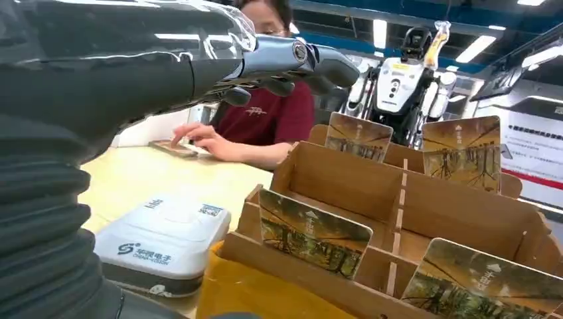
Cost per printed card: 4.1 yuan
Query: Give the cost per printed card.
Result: Each printed card costs 4.1 yuan.
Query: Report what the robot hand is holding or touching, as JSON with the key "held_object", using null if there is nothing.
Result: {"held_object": null}
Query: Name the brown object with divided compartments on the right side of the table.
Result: A cardboard box
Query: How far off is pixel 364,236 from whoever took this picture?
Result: 0.121m
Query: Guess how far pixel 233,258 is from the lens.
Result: 0.161m
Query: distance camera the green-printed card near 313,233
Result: 0.133m
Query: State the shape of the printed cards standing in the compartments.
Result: Rectangular with rounded corners
